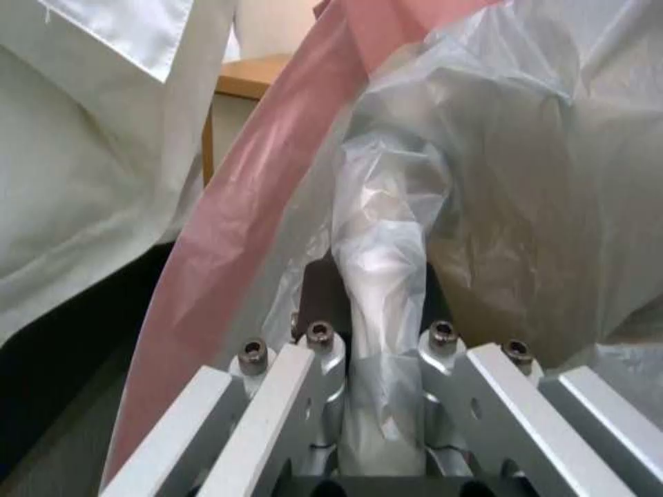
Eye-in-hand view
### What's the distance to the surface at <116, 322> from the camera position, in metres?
approx. 0.395m

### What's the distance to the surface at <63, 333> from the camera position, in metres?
approx. 0.332m

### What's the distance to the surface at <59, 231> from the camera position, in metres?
approx. 0.236m

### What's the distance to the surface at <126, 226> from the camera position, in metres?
approx. 0.270m

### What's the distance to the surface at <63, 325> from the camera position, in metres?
approx. 0.329m

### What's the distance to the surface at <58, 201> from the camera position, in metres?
approx. 0.229m

